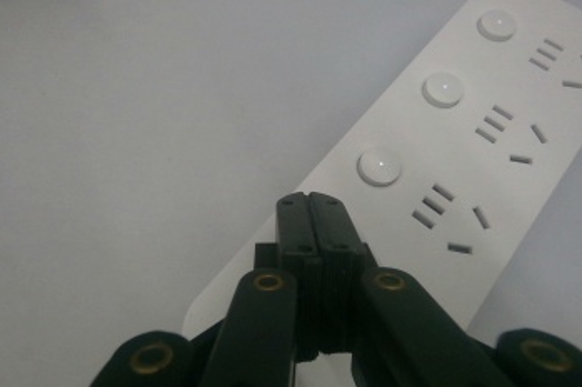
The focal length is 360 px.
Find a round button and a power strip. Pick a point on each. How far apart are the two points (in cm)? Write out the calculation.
Round button: at (444, 89), depth: about 13.5 cm
Power strip: at (444, 169), depth: about 12.5 cm
Gap across the image: about 3.1 cm
Depth gap = 13.5 - 12.5 = 1.0 cm
Distance = sqrt(gap across the image^2 + depth gap^2) = sqrt(3.1^2 + 1.0^2) = 3.3 cm
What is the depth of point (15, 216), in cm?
15.2
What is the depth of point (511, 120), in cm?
13.2
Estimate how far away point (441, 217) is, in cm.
11.8
